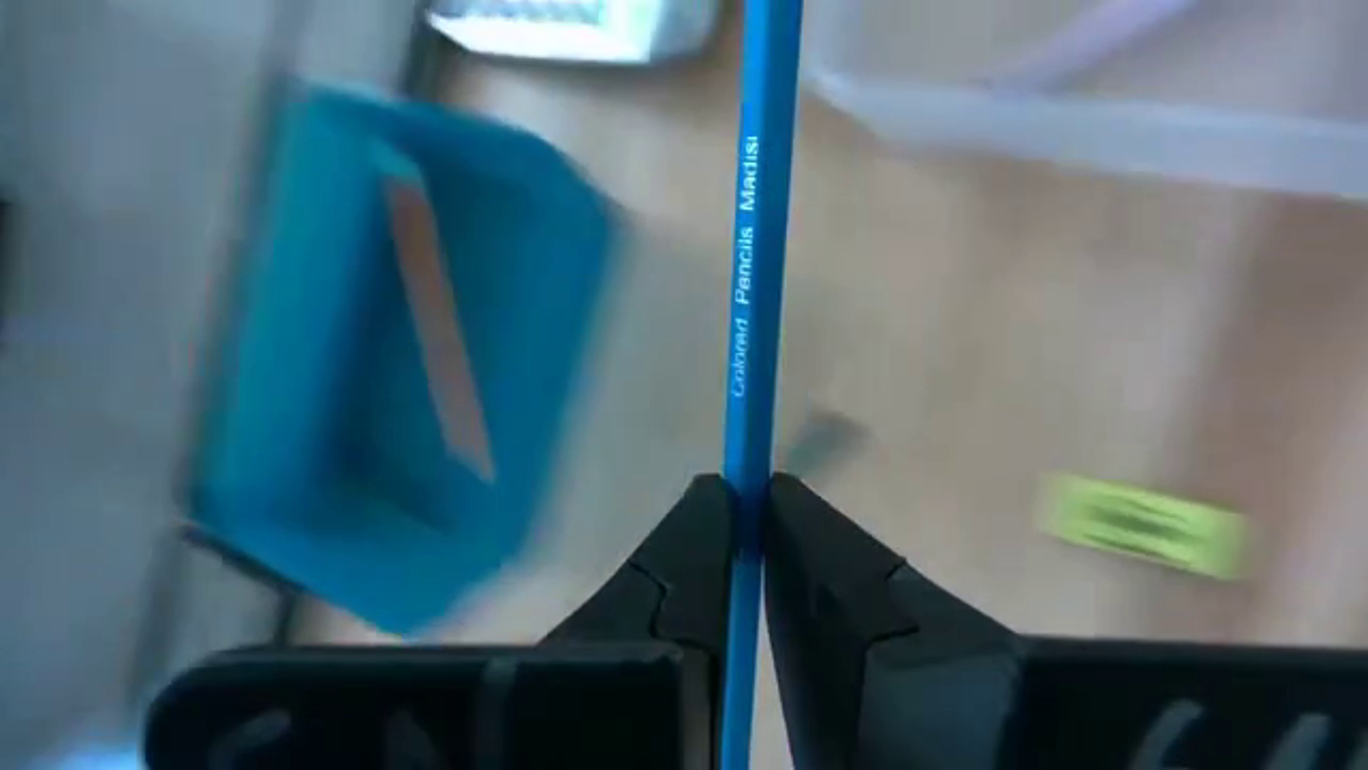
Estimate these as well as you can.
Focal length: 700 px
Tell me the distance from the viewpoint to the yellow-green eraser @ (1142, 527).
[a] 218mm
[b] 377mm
a
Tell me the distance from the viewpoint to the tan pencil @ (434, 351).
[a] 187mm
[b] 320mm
b
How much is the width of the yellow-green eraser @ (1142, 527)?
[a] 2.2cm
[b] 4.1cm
a
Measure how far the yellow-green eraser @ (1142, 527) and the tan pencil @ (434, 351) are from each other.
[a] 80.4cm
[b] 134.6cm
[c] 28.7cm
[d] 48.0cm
c
